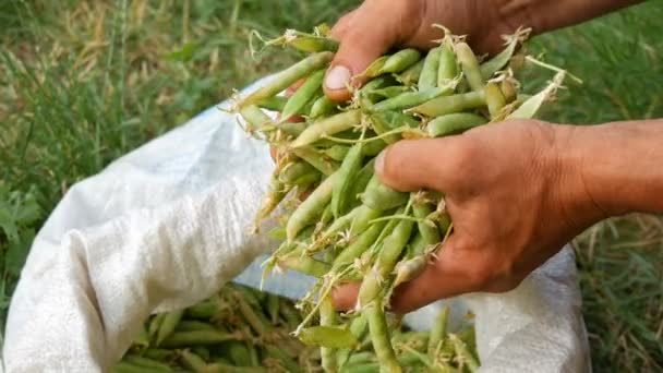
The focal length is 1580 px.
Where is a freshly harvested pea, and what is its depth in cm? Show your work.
Pixel: (289, 76)
Edges: (240, 106), (332, 52)
Apparent span = √((332 − 240)² + (106 − 52)²) = 107 px
Real span ≈ 6.3 cm
Distance = focal length × real span ÷ apparent span = 1580 × 6.3 ÷ 107 = 93.0 cm
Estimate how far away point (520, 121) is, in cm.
84.5
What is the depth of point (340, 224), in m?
0.880
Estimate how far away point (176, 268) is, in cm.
101.5
